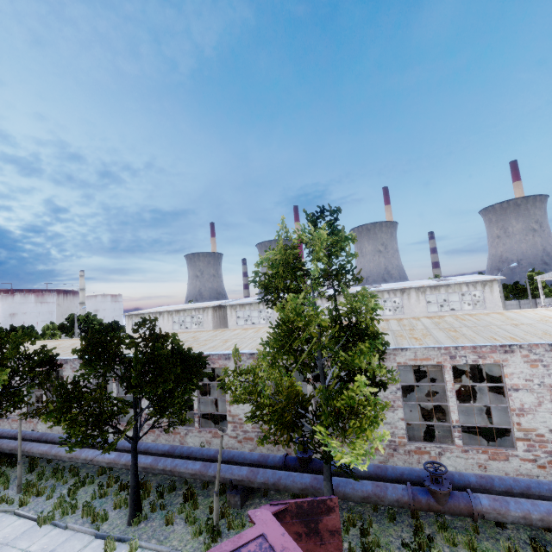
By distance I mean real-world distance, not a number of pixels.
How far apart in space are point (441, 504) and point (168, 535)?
862cm

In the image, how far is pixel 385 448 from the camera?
37.9 feet

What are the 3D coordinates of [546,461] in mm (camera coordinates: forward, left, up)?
(9828, -9628, -6588)

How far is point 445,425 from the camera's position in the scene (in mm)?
12195

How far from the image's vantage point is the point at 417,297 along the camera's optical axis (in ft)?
104

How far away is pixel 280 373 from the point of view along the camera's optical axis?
8.12 m

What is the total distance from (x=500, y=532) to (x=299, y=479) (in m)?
5.98

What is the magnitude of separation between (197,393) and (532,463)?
1428 cm

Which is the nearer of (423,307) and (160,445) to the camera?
(160,445)

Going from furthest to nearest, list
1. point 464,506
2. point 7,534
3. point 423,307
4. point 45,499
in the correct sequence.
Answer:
point 423,307 → point 45,499 → point 7,534 → point 464,506

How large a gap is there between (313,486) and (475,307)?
36.5 meters

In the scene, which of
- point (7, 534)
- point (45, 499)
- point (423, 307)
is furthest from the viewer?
point (423, 307)

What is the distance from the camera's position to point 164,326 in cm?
4291

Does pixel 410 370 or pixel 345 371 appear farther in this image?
pixel 410 370

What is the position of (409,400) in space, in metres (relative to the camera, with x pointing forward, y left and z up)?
(18.58, -8.97, -8.39)

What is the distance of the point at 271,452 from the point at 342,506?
14.2 ft

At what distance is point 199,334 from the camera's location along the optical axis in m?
20.4

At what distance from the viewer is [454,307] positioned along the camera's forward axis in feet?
145

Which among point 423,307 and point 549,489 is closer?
point 549,489

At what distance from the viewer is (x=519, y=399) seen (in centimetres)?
1020

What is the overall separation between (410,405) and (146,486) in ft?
50.4

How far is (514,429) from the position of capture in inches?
401

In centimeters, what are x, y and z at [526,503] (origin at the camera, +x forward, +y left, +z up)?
(750, -681, -617)
